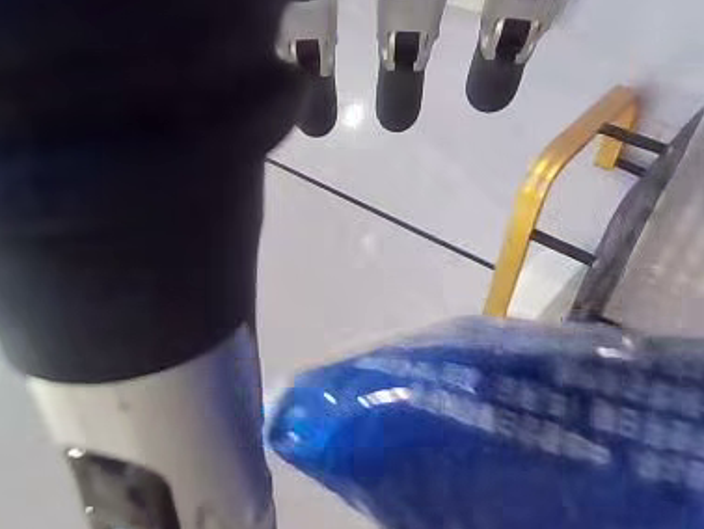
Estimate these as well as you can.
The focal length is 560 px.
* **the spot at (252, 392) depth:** 0.063 m
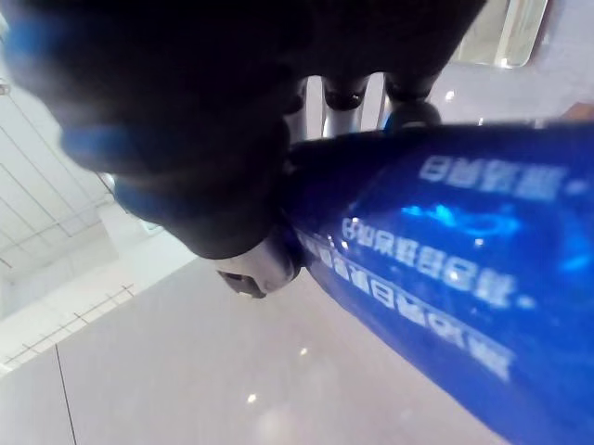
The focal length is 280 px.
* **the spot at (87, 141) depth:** 0.049 m
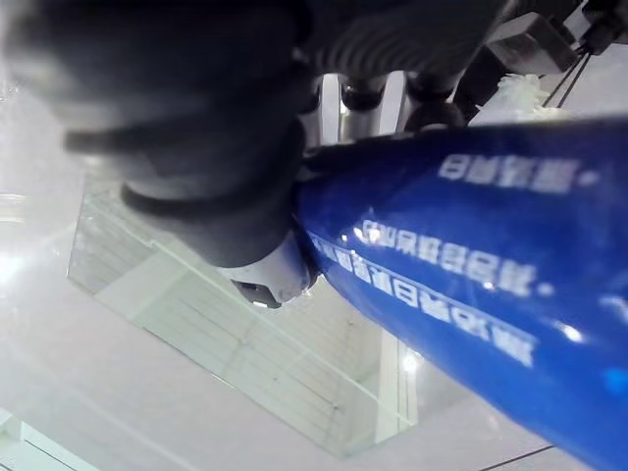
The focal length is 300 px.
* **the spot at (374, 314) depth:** 0.077 m
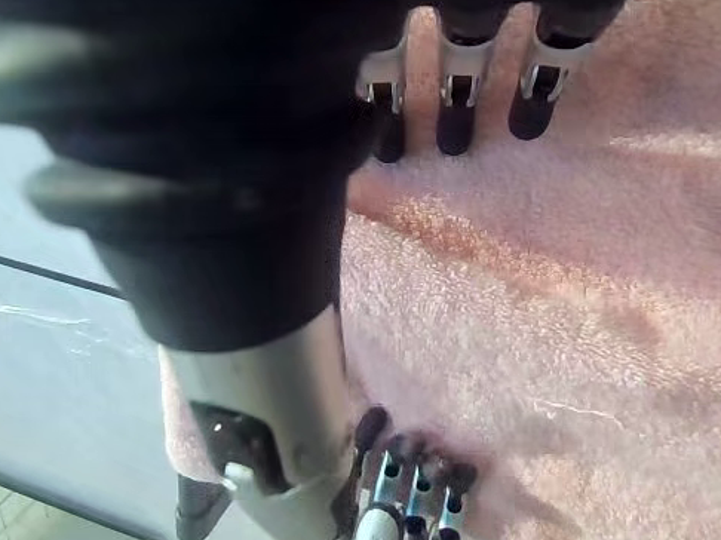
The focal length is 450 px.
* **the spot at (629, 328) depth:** 0.189 m
